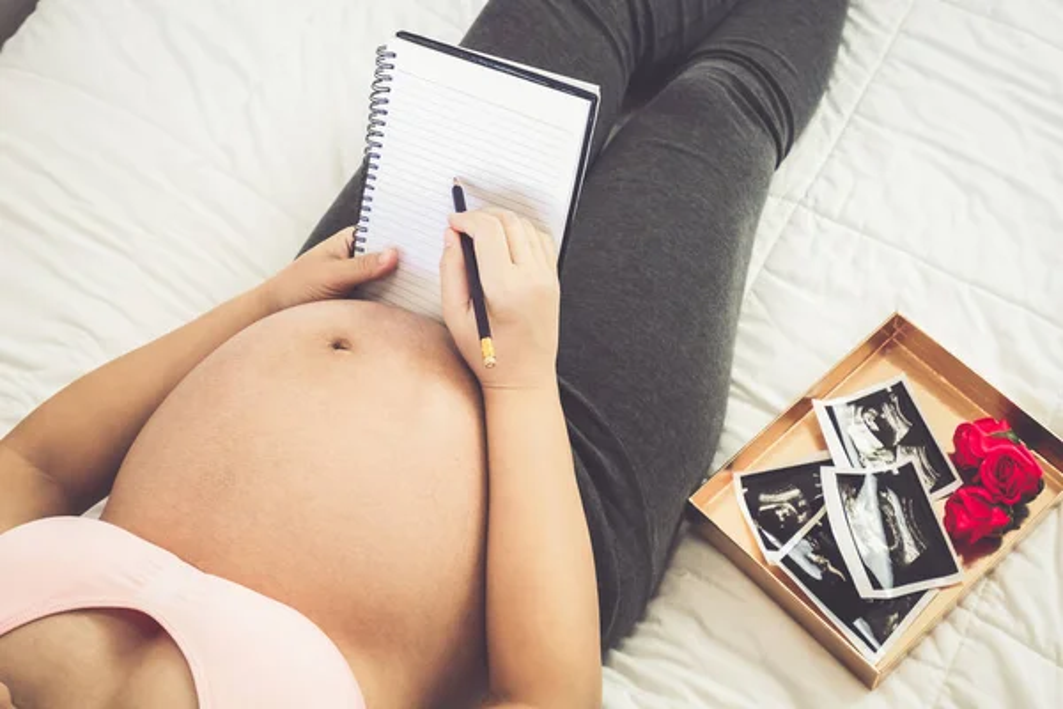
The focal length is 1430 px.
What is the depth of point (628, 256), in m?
1.139
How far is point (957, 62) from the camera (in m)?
1.358
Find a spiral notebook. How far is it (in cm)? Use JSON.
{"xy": [470, 146], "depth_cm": 100.0}
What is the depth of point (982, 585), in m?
1.085
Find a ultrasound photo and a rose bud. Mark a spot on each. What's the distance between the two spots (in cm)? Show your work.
Ultrasound photo: at (844, 596), depth ≈ 107.5 cm
Rose bud: at (1010, 474), depth ≈ 107.9 cm
Offset across the image ≈ 15.6 cm
Depth offset = 107.9 − 107.5 = 0.4 cm
Total distance = √(offset across the image² + depth offset²) = √(15.6² + 0.4²) = 15.6 cm
